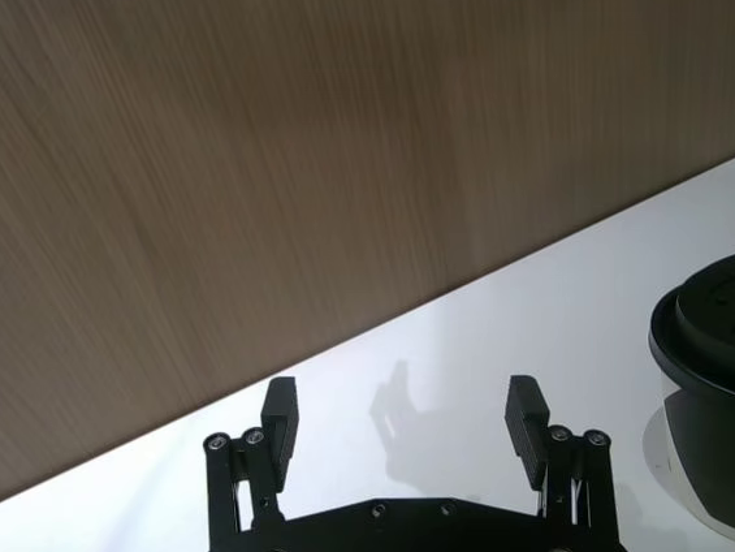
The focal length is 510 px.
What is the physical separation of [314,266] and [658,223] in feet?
1.071

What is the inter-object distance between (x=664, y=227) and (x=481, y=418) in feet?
0.925

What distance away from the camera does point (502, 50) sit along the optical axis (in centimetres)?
39.0

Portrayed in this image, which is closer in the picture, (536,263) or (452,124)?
(452,124)

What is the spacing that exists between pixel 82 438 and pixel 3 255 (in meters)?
0.138

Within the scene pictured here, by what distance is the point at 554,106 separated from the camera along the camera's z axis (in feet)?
1.413

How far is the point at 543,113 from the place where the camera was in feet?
1.405

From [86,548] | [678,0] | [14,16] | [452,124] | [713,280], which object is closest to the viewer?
[713,280]

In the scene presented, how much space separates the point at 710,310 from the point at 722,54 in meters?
0.442

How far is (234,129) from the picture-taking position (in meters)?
0.327

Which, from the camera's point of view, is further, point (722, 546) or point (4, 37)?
point (4, 37)

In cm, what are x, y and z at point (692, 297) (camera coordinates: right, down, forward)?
(13.0, 0.9, 19.8)

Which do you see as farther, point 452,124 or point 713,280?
point 452,124

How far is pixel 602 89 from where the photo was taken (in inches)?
17.59

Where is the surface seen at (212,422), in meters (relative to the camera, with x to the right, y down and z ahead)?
(-0.112, 0.106, 0.371)

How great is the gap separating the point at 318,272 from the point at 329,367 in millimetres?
74

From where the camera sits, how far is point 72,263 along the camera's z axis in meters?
0.314

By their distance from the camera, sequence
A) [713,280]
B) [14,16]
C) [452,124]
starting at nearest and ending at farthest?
[713,280] < [14,16] < [452,124]

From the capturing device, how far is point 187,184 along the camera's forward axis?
1.073 ft

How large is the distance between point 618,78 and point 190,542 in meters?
0.488

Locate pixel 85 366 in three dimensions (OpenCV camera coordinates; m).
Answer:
(-0.186, 0.060, 0.340)

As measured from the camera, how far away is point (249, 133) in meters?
0.332

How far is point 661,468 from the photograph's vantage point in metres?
0.257
